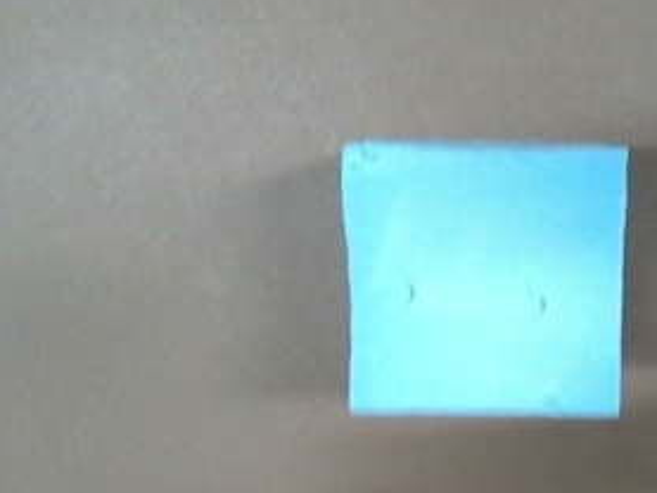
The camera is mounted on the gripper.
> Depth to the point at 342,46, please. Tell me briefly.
About 10.0 inches from the camera.
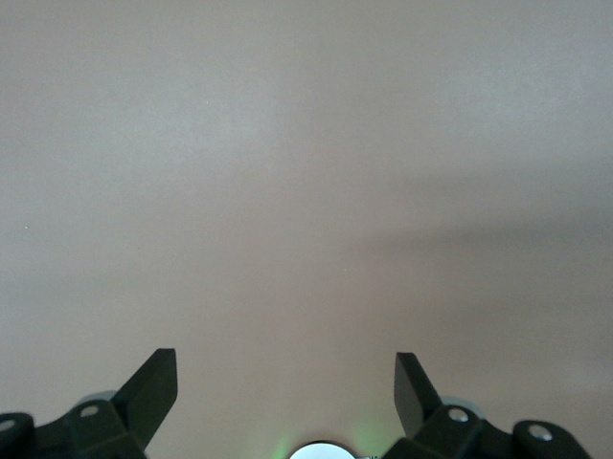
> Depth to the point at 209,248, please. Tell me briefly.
About 24.8 inches from the camera.
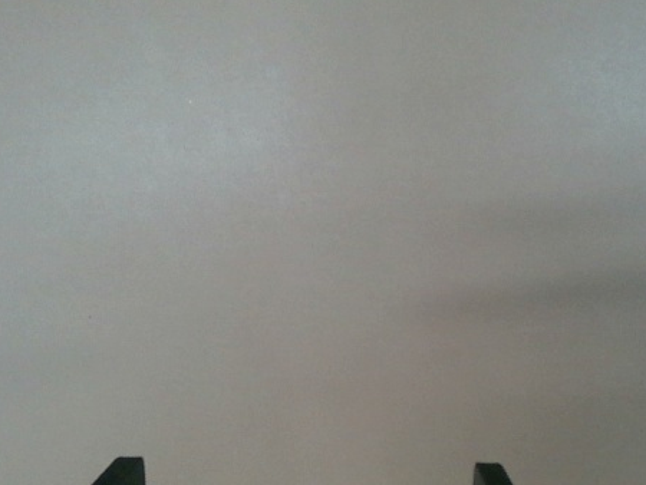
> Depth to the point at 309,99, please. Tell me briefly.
About 23.6 inches from the camera.
